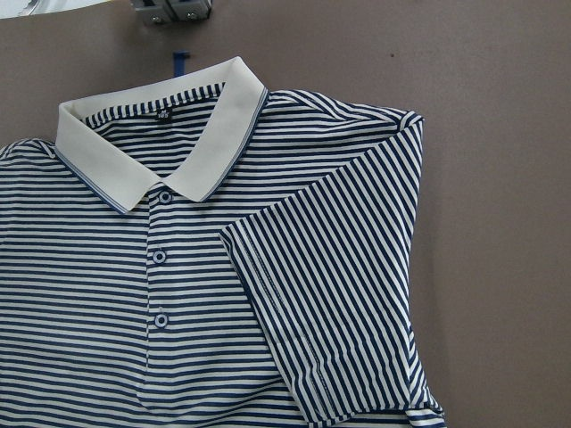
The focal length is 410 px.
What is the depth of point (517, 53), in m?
0.33
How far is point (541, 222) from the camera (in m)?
0.30
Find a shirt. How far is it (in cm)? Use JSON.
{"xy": [207, 235], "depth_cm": 33.7}
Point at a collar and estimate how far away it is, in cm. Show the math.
Position in the image: (121, 180)
Edges: (70, 168), (256, 119)
Size in pixels = √((256 - 70)² + (168 - 119)²) = 192 px
Real size ≈ 16.6 cm
Distance from the camera = focal length × real size / size in pixels = 410 × 16.6 / 192 = 35.4 cm
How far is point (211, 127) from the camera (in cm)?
34.8
